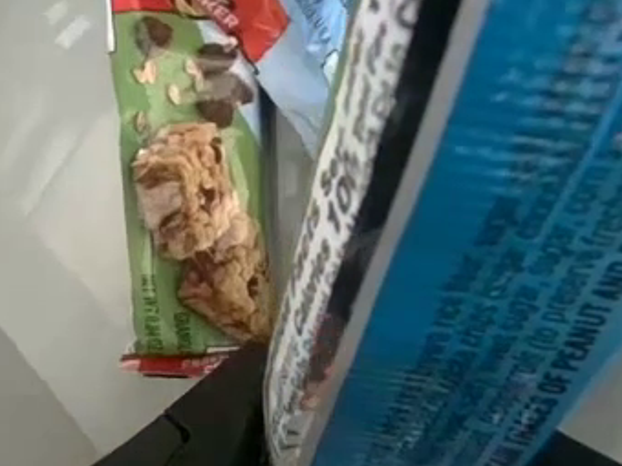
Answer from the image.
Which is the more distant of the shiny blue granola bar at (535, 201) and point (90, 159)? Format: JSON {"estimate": "point (90, 159)"}
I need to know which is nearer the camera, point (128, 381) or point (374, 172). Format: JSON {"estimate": "point (374, 172)"}
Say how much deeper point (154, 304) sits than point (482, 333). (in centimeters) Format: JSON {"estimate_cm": 6.4}
